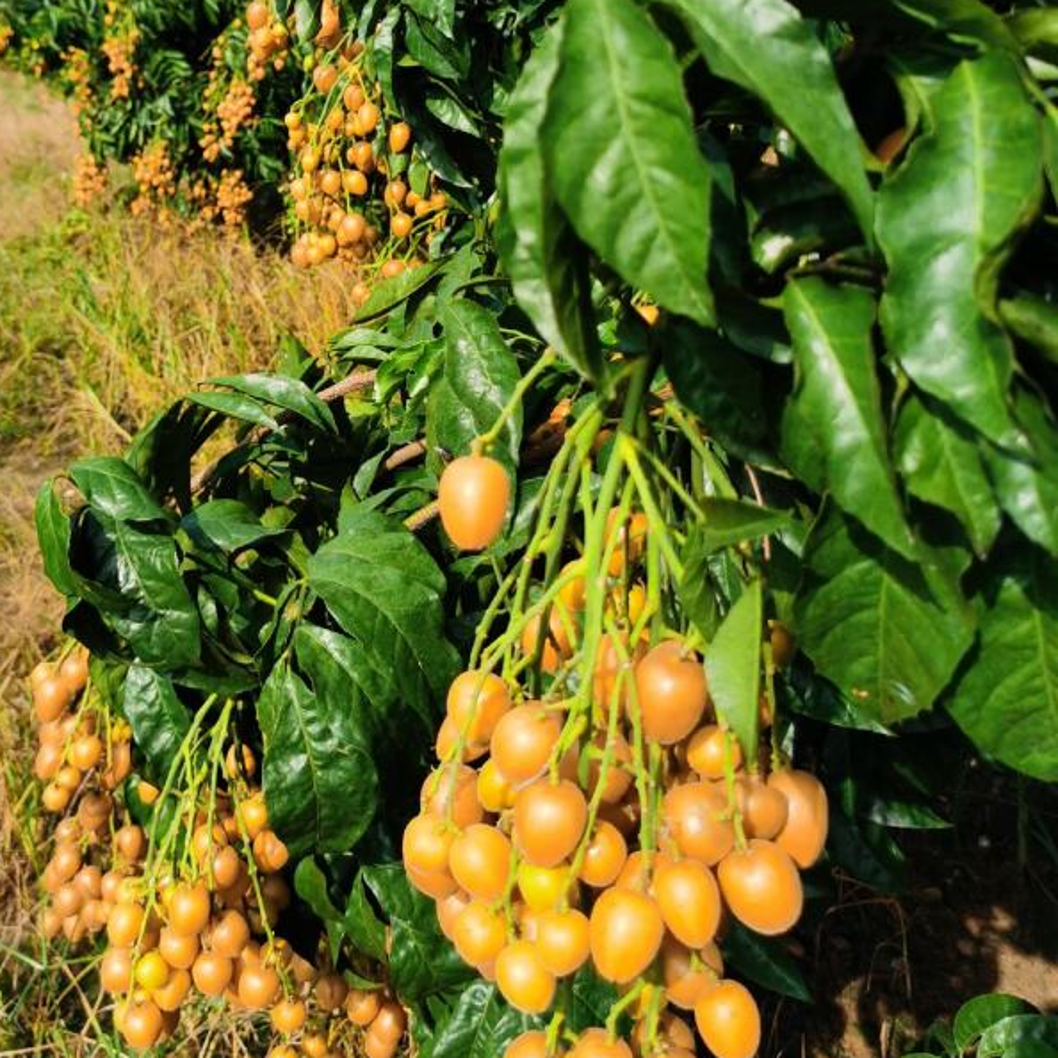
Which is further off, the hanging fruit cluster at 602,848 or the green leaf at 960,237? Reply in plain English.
Probably the hanging fruit cluster.

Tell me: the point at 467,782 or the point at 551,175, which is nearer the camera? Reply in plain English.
the point at 551,175

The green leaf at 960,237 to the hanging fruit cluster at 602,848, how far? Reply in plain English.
Best guess: 21.1cm.

